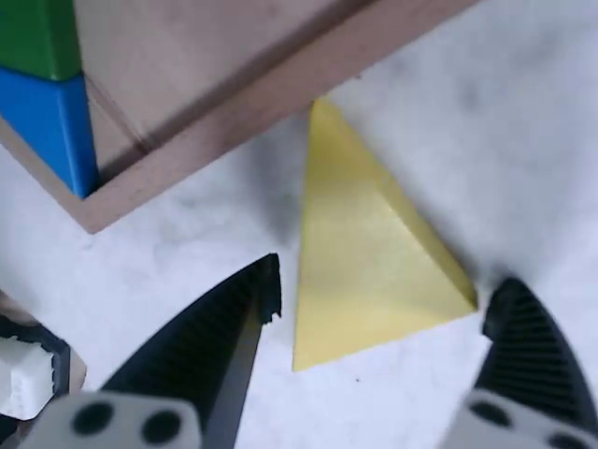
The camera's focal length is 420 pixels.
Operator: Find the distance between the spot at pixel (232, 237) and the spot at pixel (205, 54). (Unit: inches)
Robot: It comes to 2.3 inches.
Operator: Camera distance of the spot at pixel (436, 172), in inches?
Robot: The spot at pixel (436, 172) sits about 4.4 inches away.
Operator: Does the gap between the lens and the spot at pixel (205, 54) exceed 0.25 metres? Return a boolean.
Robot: false
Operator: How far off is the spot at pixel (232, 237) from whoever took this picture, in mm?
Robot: It's about 143 millimetres away.
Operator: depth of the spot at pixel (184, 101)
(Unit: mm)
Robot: The spot at pixel (184, 101) sits about 117 millimetres away.
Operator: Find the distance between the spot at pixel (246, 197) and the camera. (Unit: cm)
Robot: Its depth is about 13.2 centimetres.
